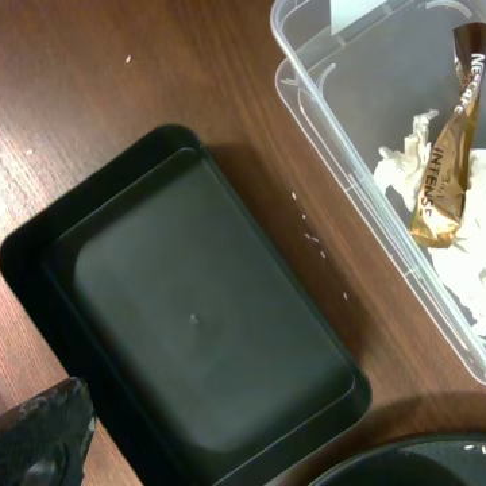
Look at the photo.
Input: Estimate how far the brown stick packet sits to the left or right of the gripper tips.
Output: right 9.8 cm
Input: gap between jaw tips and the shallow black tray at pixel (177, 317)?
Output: ~29.7 cm
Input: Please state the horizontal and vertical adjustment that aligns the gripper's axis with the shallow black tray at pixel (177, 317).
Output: left 11.1 cm and down 14.7 cm
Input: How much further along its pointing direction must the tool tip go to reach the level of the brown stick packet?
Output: ~23.8 cm
